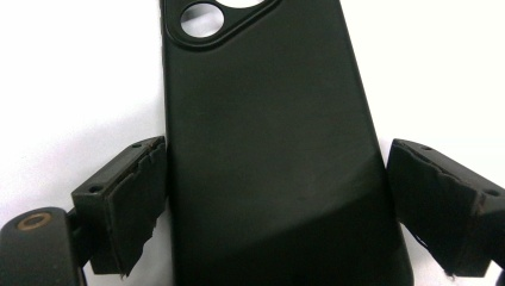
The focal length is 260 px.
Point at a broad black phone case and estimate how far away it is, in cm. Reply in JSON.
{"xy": [281, 203], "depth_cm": 8.5}
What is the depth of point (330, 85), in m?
0.094
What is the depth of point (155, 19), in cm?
11.9
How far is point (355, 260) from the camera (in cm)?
8.1
